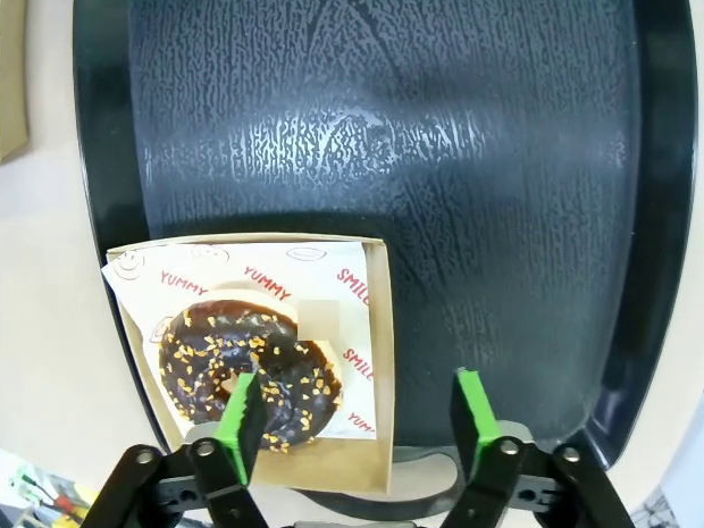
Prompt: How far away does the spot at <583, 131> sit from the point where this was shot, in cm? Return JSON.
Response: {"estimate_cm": 16.1}

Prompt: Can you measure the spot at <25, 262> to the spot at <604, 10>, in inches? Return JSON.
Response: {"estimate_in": 15.0}

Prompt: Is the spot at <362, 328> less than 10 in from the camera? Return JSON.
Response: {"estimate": true}

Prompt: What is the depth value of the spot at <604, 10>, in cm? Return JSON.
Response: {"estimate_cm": 14.0}

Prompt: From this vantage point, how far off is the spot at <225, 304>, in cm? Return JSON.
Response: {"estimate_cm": 17.4}

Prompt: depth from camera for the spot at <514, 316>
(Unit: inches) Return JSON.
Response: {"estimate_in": 7.7}

